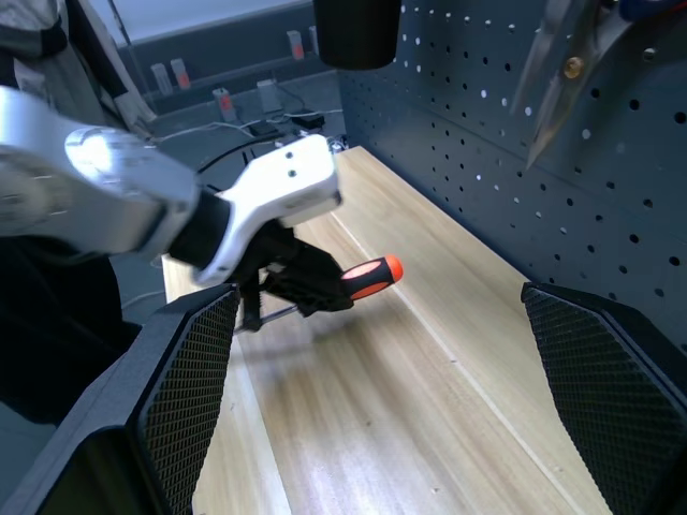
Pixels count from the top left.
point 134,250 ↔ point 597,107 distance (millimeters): 282
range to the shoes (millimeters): Not visible.
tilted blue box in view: No.
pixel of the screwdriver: 365,277
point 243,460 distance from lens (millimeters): 294
